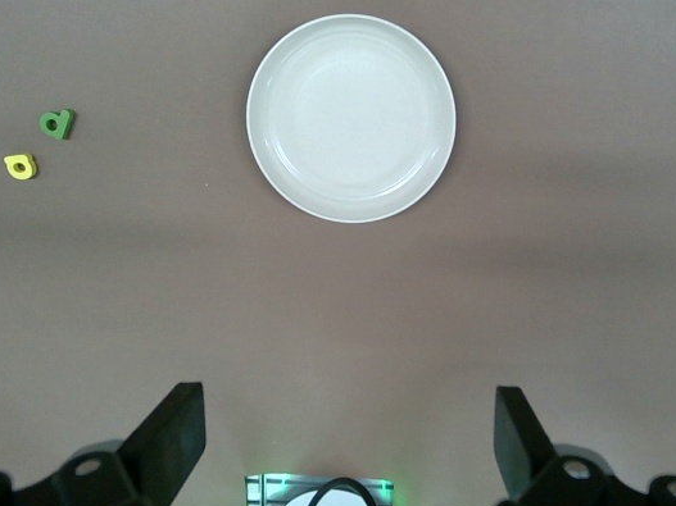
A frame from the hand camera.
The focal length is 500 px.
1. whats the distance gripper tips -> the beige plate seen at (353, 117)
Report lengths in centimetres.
Around 35.9 cm, I'd say.
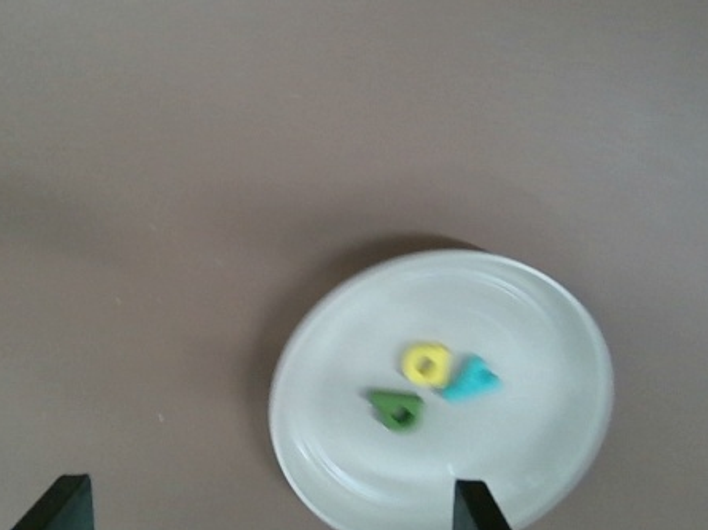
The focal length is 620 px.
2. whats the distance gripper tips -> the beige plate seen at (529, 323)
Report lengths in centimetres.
Around 23.6 cm, I'd say.
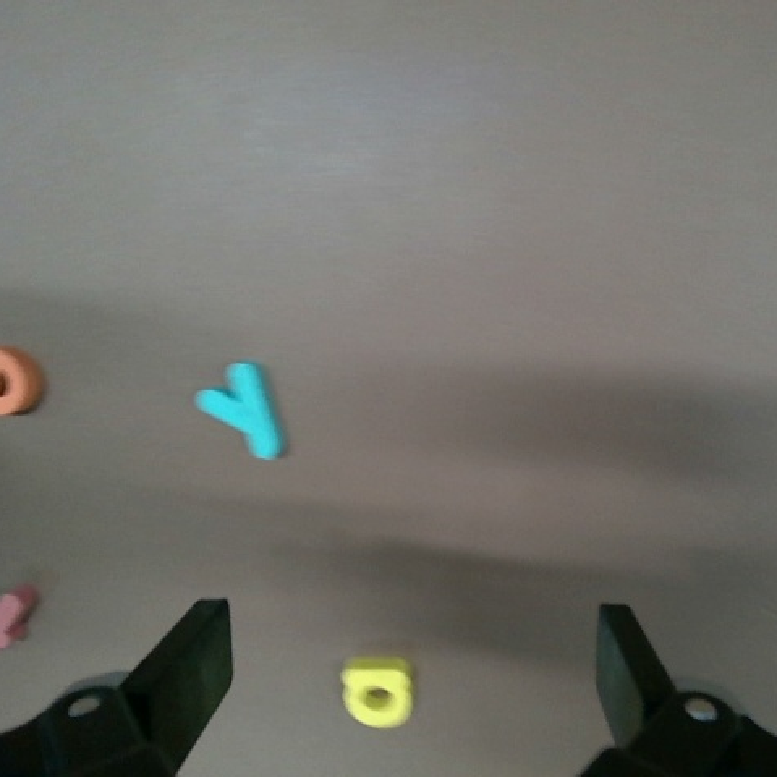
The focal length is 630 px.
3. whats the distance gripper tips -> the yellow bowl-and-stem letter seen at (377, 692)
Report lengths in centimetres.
Around 10.2 cm, I'd say.
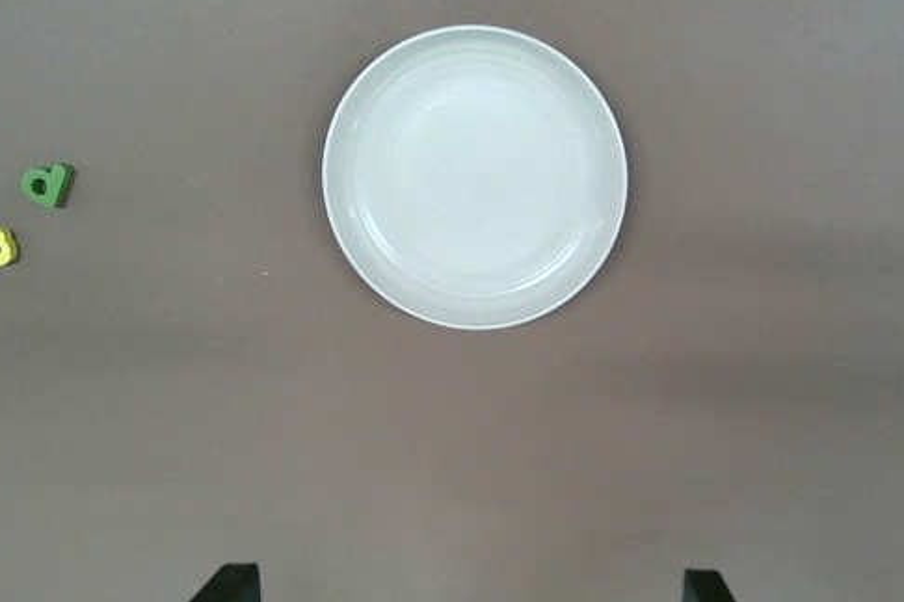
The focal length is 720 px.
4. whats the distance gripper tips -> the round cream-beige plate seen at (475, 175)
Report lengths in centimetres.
Around 35.8 cm, I'd say.
